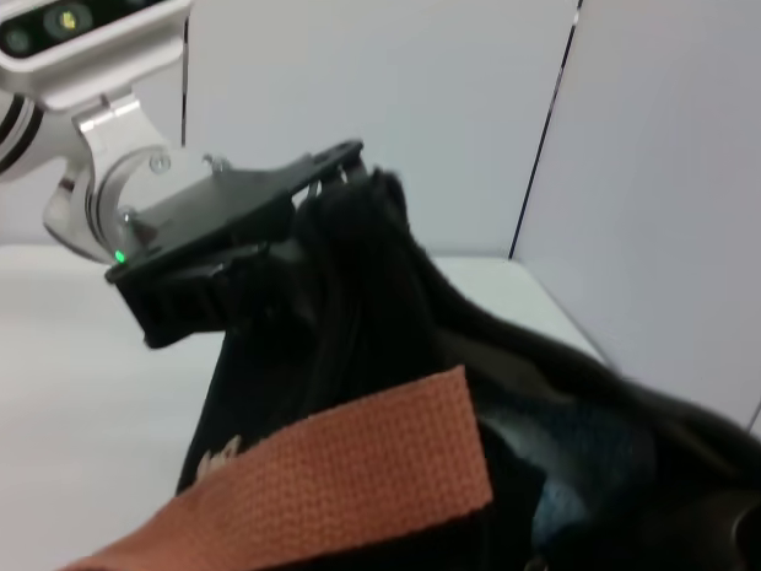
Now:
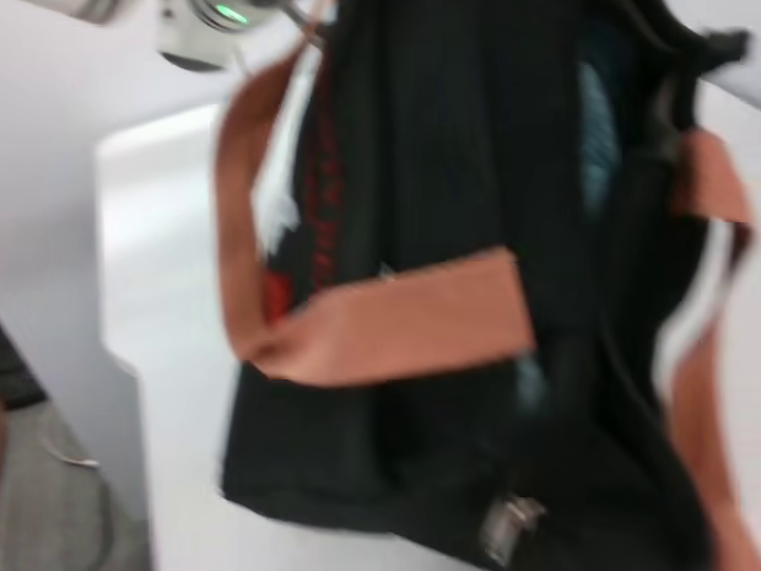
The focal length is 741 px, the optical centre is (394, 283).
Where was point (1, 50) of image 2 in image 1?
out of view
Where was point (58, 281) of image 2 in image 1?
out of view
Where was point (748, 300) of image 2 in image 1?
out of view
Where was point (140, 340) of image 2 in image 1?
out of view
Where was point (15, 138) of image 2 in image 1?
out of view
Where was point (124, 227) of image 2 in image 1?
out of view
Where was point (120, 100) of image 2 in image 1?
[20, 209]
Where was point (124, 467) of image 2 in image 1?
out of view
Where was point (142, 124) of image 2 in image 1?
[35, 241]
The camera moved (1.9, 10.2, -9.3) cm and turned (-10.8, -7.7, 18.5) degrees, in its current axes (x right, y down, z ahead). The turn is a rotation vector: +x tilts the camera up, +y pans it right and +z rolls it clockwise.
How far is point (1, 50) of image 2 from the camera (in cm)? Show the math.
In image 1: out of view, so can't triangulate
Estimated depth ~ 78.3 cm
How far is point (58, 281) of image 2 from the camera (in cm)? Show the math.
In image 1: out of view, so can't triangulate
Estimated depth ~ 96.0 cm
